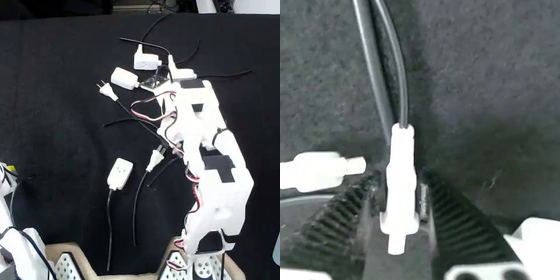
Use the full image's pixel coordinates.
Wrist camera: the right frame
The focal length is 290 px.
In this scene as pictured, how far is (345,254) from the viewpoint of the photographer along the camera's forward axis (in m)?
0.09

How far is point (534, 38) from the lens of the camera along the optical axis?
93 millimetres

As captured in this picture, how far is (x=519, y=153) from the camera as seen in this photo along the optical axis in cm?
11.4

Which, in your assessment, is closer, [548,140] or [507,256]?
[507,256]

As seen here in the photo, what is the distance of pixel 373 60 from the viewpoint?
9.8cm

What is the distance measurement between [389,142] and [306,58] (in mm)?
41

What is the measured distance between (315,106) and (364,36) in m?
0.03

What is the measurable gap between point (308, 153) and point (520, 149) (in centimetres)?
8.1

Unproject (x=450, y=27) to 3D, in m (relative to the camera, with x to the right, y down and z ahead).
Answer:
(0.010, -0.035, 0.093)

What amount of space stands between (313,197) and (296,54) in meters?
0.06

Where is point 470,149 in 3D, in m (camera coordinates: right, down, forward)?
(0.020, 0.004, 0.115)

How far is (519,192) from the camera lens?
0.12m

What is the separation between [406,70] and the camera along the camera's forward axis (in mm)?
102

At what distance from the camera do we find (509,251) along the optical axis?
0.09 meters

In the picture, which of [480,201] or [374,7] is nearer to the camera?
[374,7]

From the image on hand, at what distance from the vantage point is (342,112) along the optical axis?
11.2 cm
